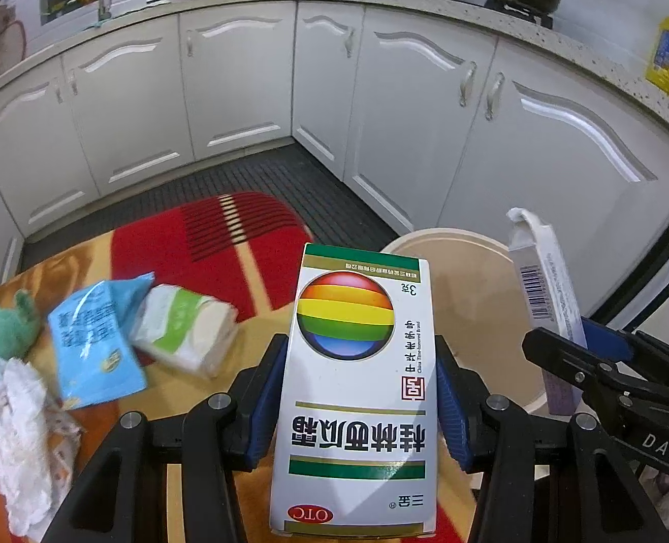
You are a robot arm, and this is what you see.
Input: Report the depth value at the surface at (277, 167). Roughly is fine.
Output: In this image, the depth of the surface at (277, 167) is roughly 128 cm.
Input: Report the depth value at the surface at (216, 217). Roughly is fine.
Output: In this image, the depth of the surface at (216, 217) is roughly 29 cm.
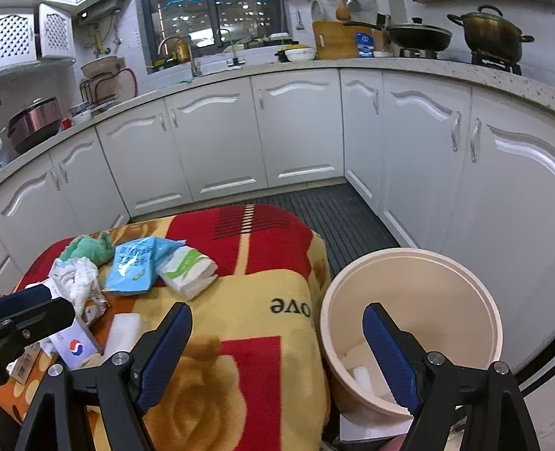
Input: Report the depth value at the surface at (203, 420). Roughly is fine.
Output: In this image, the depth of the surface at (203, 420) is roughly 15 cm.
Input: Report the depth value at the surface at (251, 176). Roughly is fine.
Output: In this image, the depth of the surface at (251, 176) is roughly 143 cm.
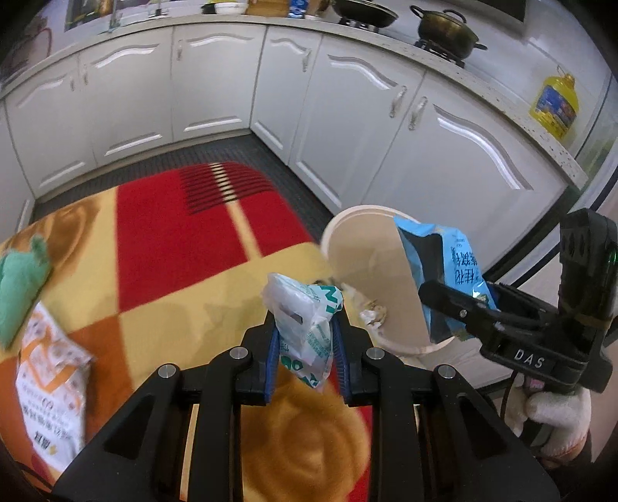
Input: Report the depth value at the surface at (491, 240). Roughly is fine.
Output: In this image, the depth of the surface at (491, 240) is roughly 46 cm.
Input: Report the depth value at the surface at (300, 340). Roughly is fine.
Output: In this image, the depth of the surface at (300, 340) is roughly 10 cm.
